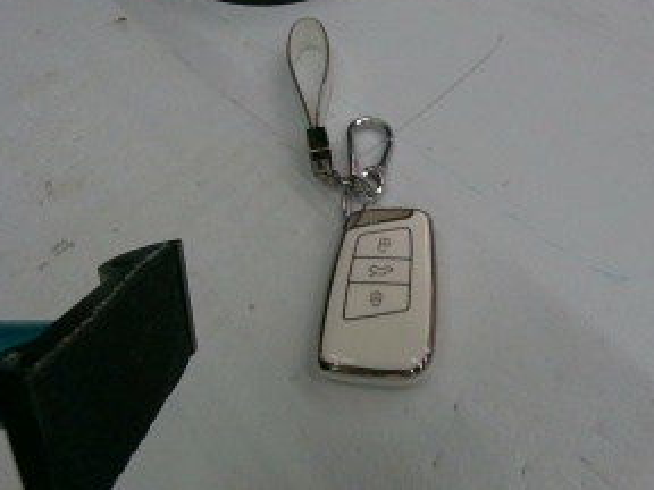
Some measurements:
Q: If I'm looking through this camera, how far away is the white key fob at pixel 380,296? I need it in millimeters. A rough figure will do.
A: 168mm
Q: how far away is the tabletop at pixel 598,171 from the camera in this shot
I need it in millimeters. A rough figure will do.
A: 211mm
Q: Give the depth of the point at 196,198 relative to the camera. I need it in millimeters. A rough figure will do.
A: 214mm
